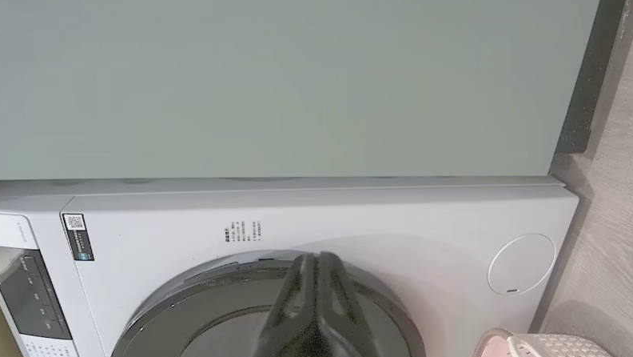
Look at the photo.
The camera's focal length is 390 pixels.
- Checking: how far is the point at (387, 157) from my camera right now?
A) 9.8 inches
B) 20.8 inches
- B)
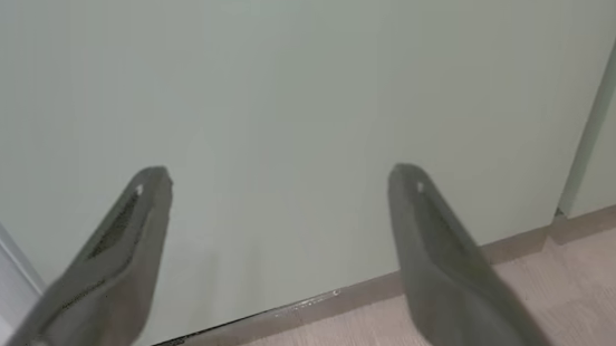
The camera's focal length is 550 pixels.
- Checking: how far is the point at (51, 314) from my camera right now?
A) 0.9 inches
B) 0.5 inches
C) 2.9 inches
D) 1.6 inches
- C)
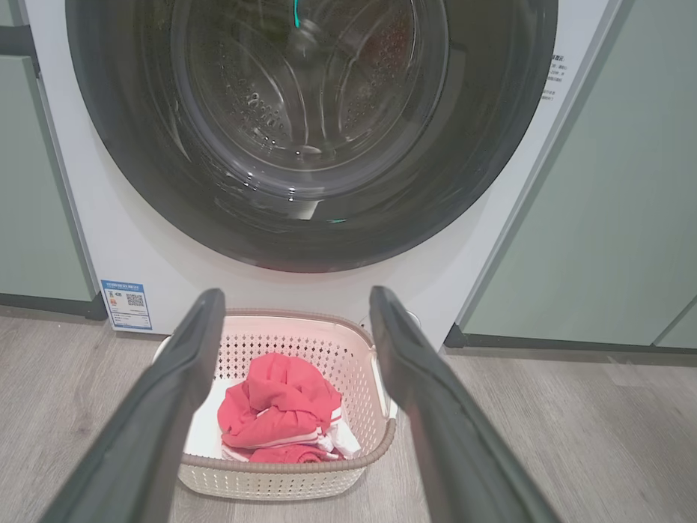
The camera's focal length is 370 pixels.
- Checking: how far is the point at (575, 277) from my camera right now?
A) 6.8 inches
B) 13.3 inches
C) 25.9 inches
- C)
